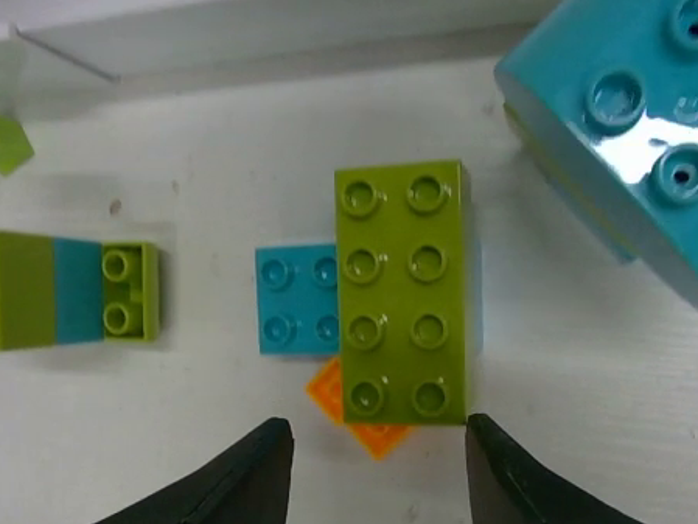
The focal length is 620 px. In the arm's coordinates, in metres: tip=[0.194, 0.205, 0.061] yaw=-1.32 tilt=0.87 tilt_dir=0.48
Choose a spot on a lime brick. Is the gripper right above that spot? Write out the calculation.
Lime brick: at (404, 229)
Going straight down, the gripper lands at: (380, 427)
Error right in the image ≈ 0.007 m
Error up in the image ≈ 0.048 m
Image right, in the arm's axes = (cos(yaw), sin(yaw)) = (cos(-1.32), sin(-1.32)) = (0.248, -0.969)
Image up, in the arm's axes = (-sin(yaw), cos(yaw)) = (0.969, 0.248)
Move = error right * image right + error up * image up = 0.007 * (0.248, -0.969) + 0.048 * (0.969, 0.248) = (0.048, 0.005) m
Target = tip + move = (0.194, 0.205) + (0.048, 0.005) = (0.242, 0.210) m
Length of the move = sqrt(0.048^2 + 0.005^2) = 0.048 m
Lined up (within 0.02 m)? 0.048 >= 0.02, so no
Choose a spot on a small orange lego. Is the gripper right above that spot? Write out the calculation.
Small orange lego: at (381, 439)
Going straight down, the gripper lands at: (380, 427)
Error right in the image ≈ -0.010 m
Error up in the image ≈ -0.009 m
Image right, in the arm's axes = (cos(yaw), sin(yaw)) = (cos(-1.32), sin(-1.32)) = (0.248, -0.969)
Image up, in the arm's axes = (-sin(yaw), cos(yaw)) = (0.969, 0.248)
Move = error right * image right + error up * image up = -0.010 * (0.248, -0.969) + (-0.009) * (0.969, 0.248) = (-0.011, 0.007) m
Target = tip + move = (0.194, 0.205) + (-0.011, 0.007) = (0.183, 0.212) m
Length of the move = sqrt((-0.011)^2 + 0.007^2) = 0.013 m
Lined up (within 0.02 m)? 0.013 < 0.02, so yes
